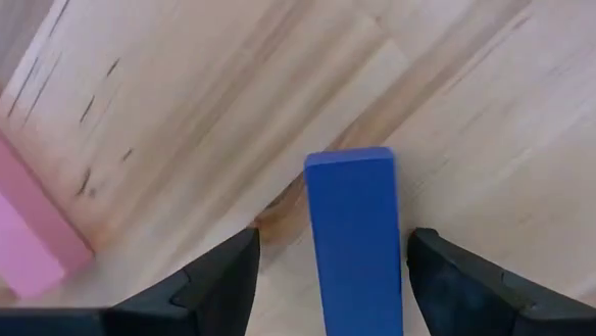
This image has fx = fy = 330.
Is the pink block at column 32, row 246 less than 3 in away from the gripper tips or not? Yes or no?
No.

